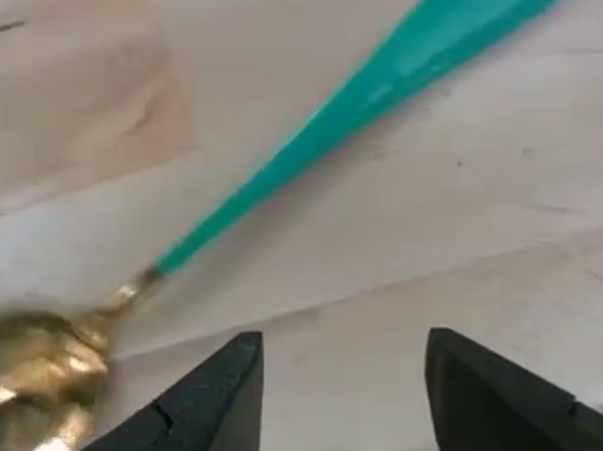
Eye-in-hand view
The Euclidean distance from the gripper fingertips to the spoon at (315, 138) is 5 centimeters.
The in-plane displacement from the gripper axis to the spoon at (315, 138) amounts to 1 centimeter to the left and 4 centimeters up.
